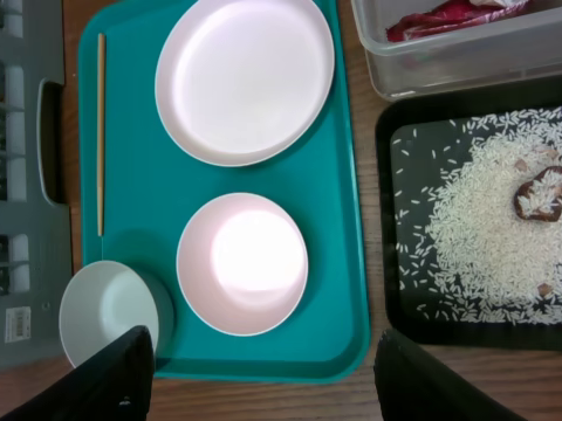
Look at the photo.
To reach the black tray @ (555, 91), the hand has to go right.
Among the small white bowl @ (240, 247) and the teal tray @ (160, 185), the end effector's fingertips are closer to the small white bowl.
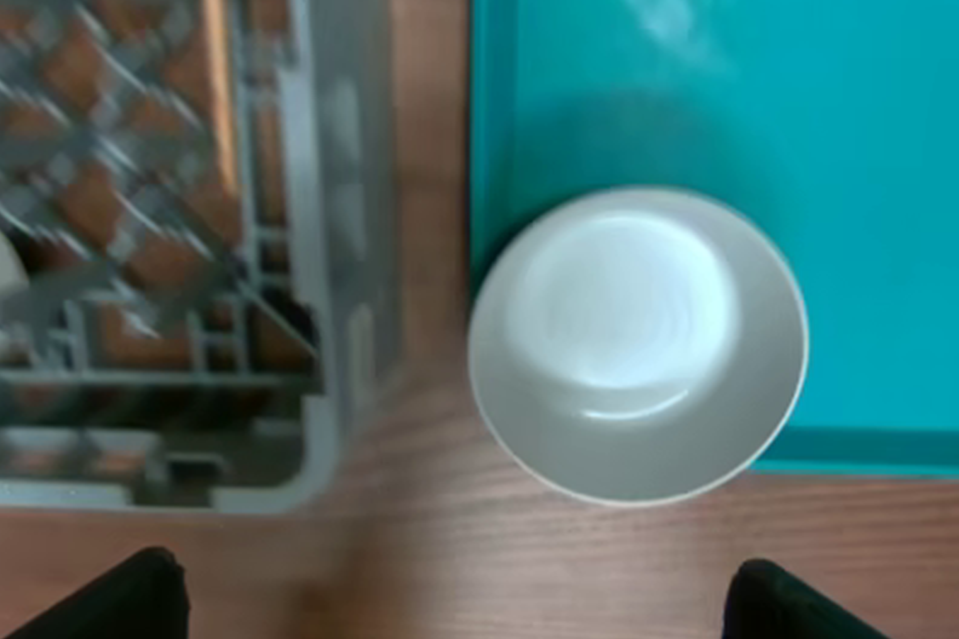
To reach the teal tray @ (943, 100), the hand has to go right.
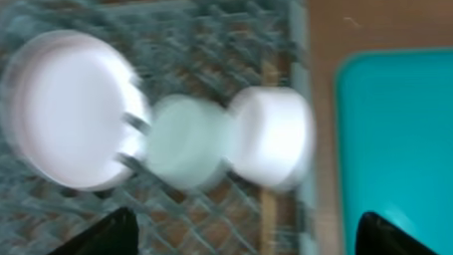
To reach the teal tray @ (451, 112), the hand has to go right.
